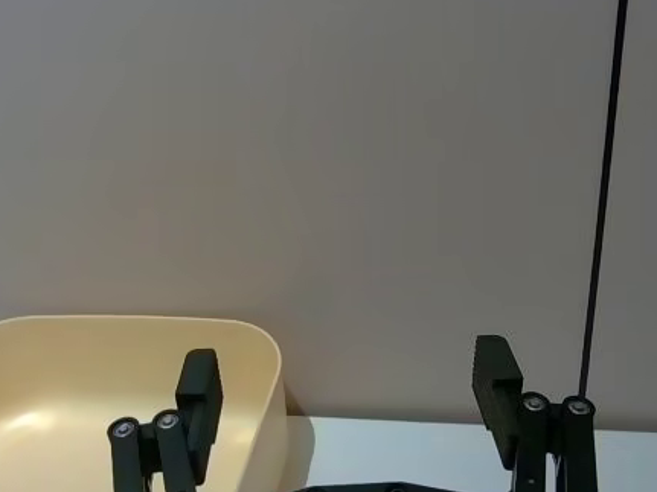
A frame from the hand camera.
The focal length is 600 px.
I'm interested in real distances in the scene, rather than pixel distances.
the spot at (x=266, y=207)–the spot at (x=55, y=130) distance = 129 millimeters
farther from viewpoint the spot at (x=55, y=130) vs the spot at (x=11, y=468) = the spot at (x=11, y=468)
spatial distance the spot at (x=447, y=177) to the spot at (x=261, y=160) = 101 millimeters
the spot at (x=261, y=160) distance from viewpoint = 330 millimeters
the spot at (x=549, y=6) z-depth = 259 millimeters
